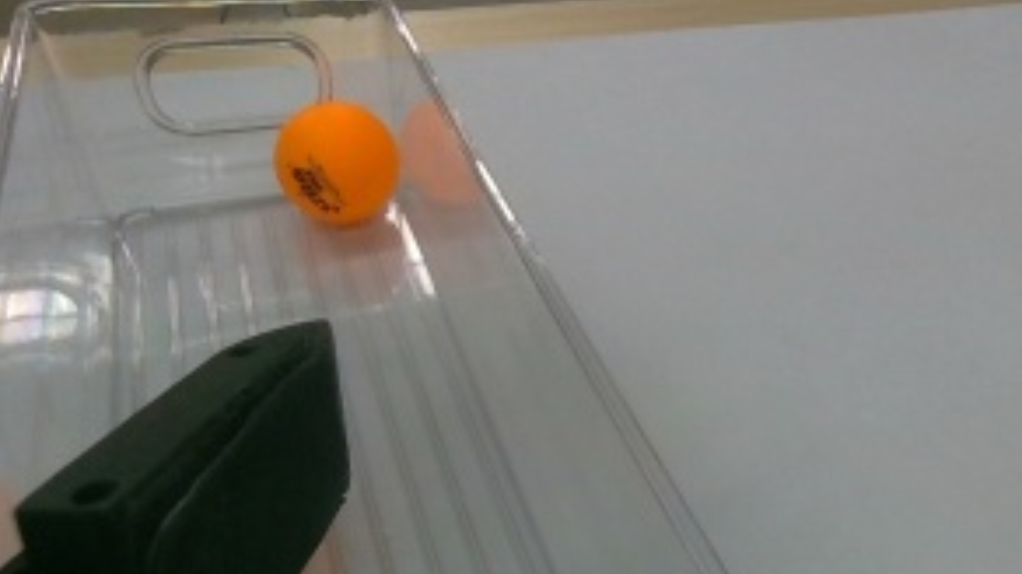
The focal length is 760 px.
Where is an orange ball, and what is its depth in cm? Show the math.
Pixel: (337, 166)
Opposite edges: (274, 162), (397, 162)
Apparent size = 397 - 274 = 123 px
Physical size ≈ 3.8 cm
Distance = focal length · physical size / apparent size = 760 · 3.8 / 123 = 23.5 cm
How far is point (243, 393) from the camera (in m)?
0.072
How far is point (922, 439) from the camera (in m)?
0.231
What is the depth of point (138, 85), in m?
0.236
